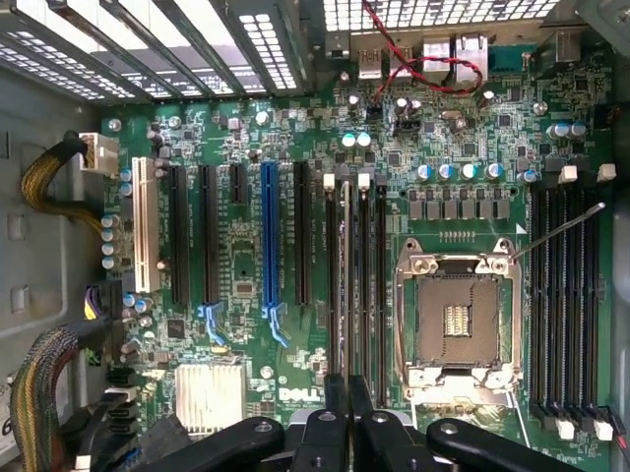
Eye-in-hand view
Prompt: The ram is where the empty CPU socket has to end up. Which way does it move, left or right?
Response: Left

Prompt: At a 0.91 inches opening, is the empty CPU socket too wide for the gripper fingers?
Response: Yes

